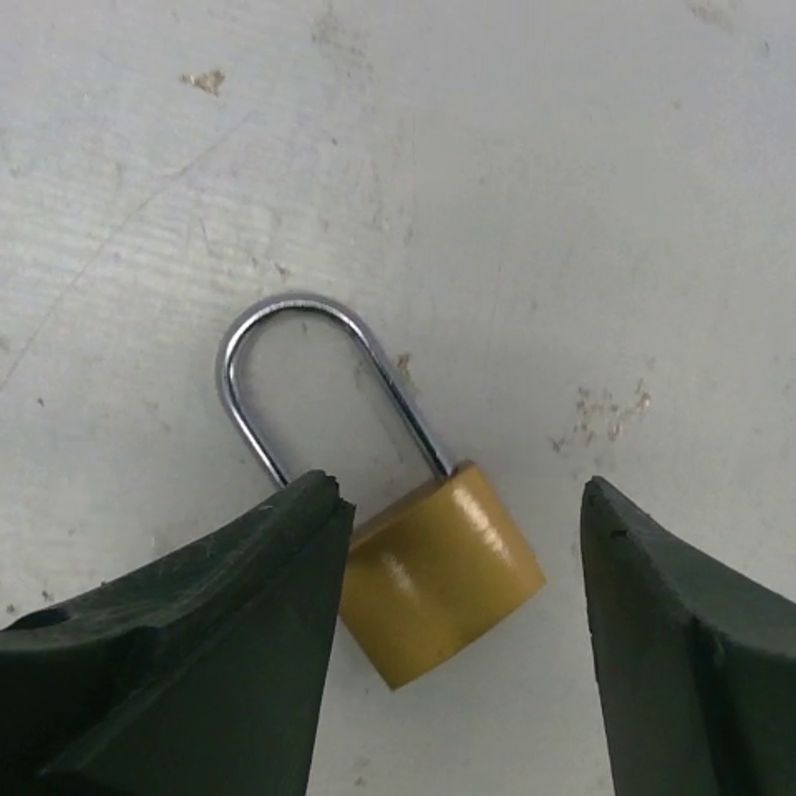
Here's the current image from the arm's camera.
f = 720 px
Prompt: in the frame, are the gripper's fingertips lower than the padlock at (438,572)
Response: no

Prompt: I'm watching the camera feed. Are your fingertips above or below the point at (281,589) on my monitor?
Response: above

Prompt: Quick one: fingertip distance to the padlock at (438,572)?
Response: approx. 2.6 in

